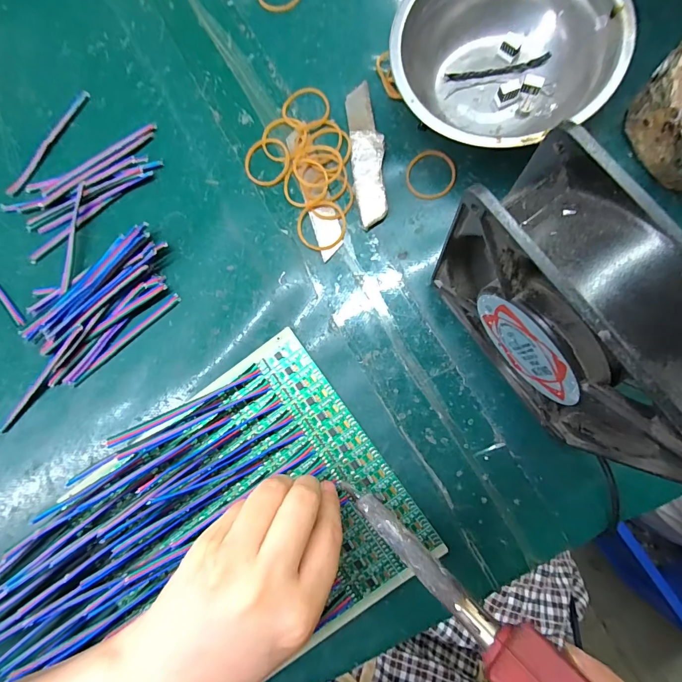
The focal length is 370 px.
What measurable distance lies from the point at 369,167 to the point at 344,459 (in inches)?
7.51

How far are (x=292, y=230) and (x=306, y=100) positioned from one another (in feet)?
0.313

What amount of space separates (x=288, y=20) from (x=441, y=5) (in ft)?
0.378

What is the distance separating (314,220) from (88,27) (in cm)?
25.1

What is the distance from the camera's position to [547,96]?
239mm

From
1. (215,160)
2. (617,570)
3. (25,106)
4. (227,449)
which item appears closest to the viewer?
(227,449)

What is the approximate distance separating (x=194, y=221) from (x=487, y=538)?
0.280 metres

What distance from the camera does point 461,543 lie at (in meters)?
0.219

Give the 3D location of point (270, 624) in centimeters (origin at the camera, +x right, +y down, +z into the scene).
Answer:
(-2.8, 11.3, 14.9)

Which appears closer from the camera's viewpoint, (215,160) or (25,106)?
(215,160)

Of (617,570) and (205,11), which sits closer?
(205,11)

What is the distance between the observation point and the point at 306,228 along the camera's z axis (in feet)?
0.829

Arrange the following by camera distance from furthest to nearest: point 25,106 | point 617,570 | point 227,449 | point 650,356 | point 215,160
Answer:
point 617,570 → point 25,106 → point 215,160 → point 227,449 → point 650,356

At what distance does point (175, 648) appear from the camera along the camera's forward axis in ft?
0.530

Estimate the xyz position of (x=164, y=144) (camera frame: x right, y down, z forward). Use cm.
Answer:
(-13.1, -14.6, 27.8)

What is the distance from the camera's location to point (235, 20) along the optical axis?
0.279 m

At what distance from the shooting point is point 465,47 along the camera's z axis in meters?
0.245

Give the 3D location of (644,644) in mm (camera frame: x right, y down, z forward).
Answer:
(651, 651, 802)

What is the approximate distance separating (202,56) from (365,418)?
0.950ft

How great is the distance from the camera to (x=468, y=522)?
0.723 ft

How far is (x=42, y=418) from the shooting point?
0.266 metres

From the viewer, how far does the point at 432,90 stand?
0.244 m

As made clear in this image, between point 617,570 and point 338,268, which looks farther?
point 617,570
